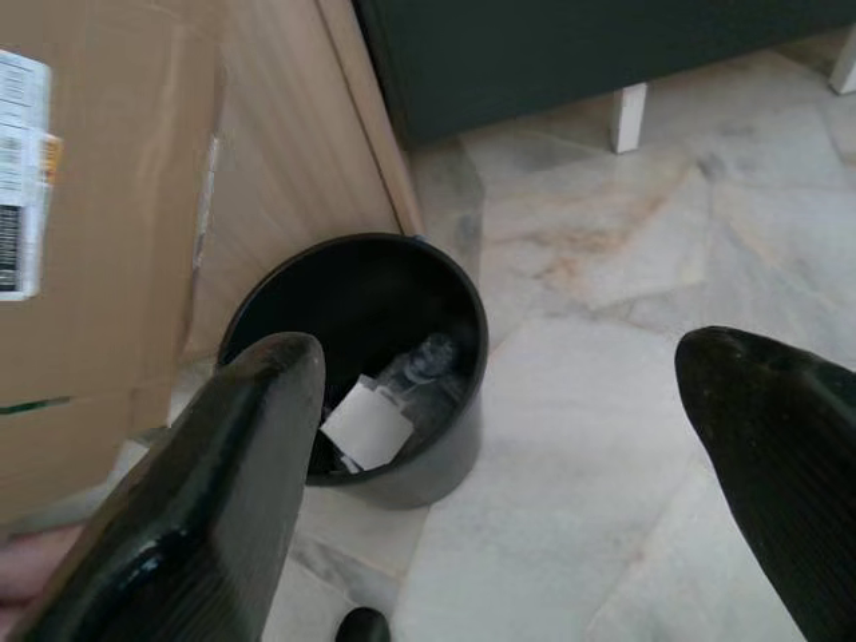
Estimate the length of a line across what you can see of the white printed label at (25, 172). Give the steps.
Physical size ≈ 9.6 cm
Endpoints: (25, 59), (25, 298)
Apparent size = 298 − 59 = 239 px
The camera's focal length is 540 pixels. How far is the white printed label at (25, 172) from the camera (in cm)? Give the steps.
Distance from the camera = focal length × physical size ÷ apparent size = 540 × 9.6 ÷ 239 = 21.7 cm
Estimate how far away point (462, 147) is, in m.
1.027
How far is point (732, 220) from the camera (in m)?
0.848
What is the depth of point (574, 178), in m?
0.940
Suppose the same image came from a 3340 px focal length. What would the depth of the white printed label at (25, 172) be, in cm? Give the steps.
Distance from the camera = focal length × physical size ÷ apparent size = 3340 × 9.6 ÷ 239 = 134.2 cm
